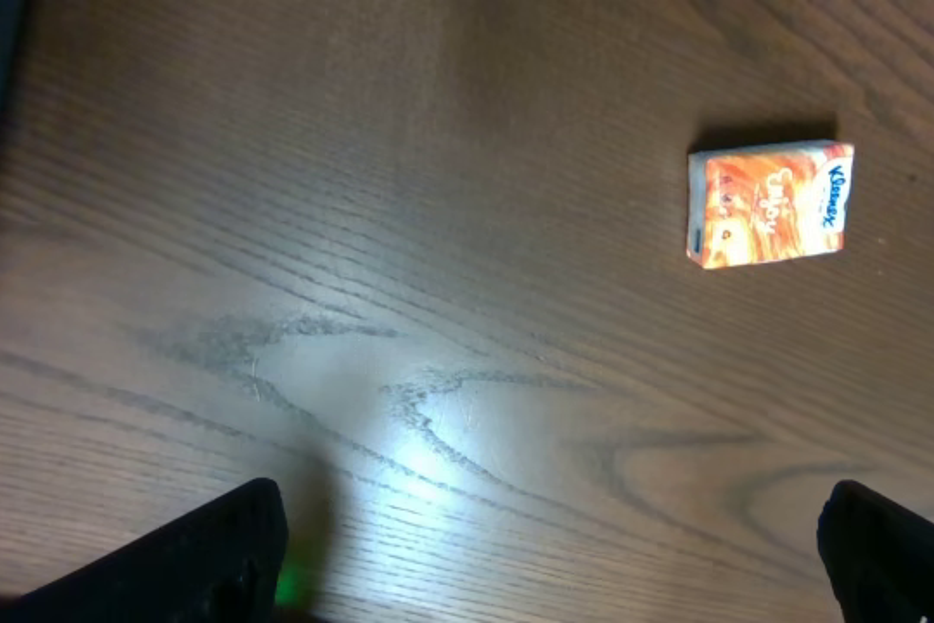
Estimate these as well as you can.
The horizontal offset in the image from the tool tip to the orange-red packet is 0.10 meters to the right.
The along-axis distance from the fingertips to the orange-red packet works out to 0.19 meters.
